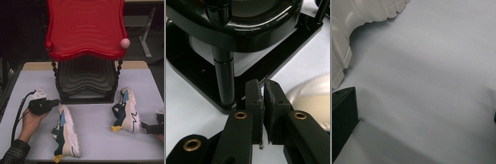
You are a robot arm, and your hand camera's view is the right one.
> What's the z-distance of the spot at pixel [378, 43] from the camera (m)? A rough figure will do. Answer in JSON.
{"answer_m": 0.14}
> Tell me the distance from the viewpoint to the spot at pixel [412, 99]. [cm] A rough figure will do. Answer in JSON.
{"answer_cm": 12}
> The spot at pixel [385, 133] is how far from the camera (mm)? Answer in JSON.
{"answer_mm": 111}
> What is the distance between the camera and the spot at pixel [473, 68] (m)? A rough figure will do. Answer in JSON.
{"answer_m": 0.13}
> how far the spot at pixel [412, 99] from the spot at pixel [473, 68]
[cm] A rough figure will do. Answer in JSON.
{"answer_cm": 6}
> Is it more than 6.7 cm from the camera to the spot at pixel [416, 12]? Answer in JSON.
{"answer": true}
